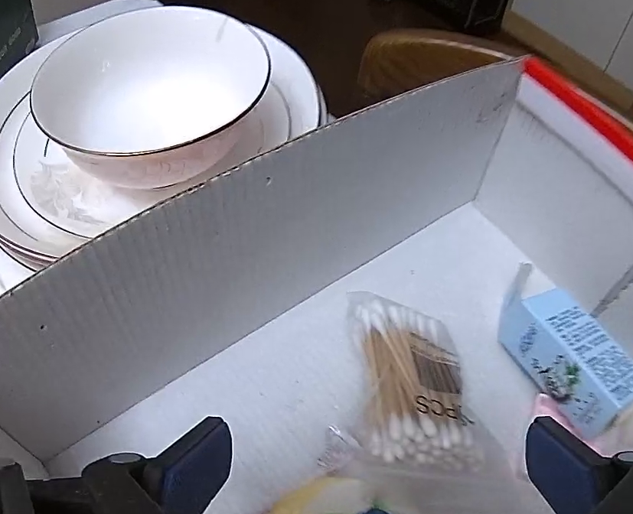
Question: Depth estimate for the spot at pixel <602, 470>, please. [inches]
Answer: 3.8 inches.

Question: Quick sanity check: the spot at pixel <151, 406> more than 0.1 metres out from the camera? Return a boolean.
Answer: True

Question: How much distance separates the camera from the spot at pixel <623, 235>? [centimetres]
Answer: 24.7 centimetres.

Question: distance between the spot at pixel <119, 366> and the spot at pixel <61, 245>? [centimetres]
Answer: 6.7 centimetres.

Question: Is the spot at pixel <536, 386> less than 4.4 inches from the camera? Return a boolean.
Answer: False

